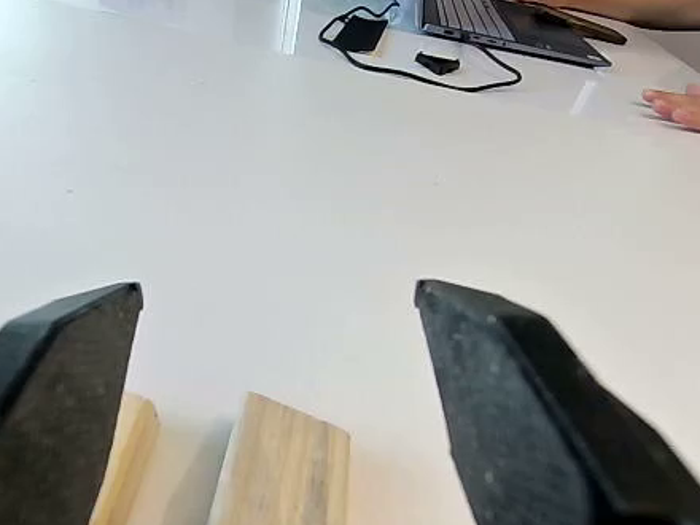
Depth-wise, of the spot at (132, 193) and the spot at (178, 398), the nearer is the spot at (178, 398).
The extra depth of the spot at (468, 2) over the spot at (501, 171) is 0.419 m.
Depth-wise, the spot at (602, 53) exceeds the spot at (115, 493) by 0.584 m.
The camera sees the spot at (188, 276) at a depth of 0.202 m.
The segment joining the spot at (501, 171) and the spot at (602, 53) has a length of 0.483 m.
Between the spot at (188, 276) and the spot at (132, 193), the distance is 0.068 m.
